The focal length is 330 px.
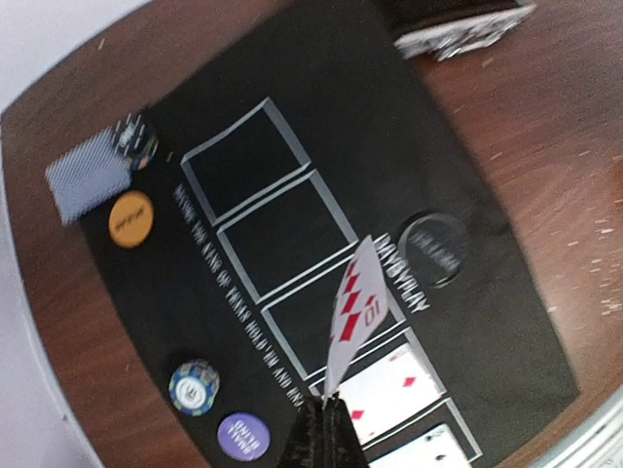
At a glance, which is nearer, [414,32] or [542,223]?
[414,32]

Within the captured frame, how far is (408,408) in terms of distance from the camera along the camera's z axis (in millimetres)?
250

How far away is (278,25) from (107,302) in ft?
1.007

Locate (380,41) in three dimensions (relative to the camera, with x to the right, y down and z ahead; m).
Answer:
(0.050, -0.170, 0.236)

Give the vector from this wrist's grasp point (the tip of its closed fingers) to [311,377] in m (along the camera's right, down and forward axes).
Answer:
(-0.008, 0.060, 0.167)

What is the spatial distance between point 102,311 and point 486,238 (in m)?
0.366

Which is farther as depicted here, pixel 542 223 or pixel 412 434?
pixel 542 223

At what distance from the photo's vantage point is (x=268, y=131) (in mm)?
275

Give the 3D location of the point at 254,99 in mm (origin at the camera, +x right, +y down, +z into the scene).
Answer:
(-60, -129, 272)

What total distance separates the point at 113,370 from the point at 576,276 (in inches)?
18.92

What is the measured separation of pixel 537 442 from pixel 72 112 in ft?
2.108

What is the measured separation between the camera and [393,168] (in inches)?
10.42

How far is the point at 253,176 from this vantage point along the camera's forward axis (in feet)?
0.905

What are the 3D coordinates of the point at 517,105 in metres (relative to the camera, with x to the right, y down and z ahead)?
(0.209, -0.146, 0.284)

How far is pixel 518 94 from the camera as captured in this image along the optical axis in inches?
11.22

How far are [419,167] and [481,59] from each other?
16.6 centimetres

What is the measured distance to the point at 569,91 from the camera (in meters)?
0.286

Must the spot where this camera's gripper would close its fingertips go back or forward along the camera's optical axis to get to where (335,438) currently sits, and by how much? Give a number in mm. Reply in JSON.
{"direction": "back", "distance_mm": 25}

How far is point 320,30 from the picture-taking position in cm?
24.3

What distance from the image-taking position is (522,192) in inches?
10.84

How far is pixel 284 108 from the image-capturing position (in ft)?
0.883

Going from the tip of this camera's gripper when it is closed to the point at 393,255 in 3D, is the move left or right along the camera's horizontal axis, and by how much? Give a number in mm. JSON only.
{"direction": "right", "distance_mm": 60}

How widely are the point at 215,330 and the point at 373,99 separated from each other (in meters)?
0.236

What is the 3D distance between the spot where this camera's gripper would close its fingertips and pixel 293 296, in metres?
0.175
